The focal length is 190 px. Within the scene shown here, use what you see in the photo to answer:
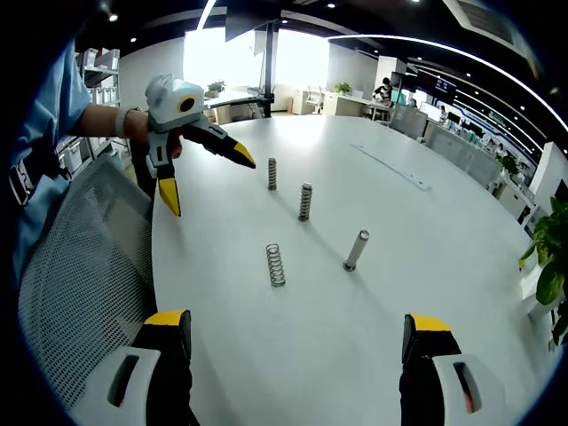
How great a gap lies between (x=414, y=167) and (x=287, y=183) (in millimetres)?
443

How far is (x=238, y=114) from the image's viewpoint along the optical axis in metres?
2.612

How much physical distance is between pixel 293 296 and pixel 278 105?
16.574 ft

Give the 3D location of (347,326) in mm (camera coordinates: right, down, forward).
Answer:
(58, 104, 171)

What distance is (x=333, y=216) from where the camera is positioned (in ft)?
0.956

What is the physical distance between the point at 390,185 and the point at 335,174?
13.7cm

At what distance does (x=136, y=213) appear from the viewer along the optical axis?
0.886ft

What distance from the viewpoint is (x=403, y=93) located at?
2534 mm

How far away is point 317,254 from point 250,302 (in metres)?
0.102

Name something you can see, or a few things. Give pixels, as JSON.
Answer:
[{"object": "mesh chair", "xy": [80, 293]}]

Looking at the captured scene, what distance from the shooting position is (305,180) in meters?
0.367

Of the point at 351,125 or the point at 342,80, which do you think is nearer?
the point at 351,125

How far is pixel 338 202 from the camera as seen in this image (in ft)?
1.051

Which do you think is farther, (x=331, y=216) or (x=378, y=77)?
(x=378, y=77)

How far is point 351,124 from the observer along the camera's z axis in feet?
2.643

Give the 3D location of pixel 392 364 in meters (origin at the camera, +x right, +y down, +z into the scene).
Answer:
(0.104, 0.143, 0.135)

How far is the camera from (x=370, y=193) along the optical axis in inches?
13.77

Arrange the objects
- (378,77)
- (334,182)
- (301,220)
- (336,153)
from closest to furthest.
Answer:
(301,220) < (334,182) < (336,153) < (378,77)
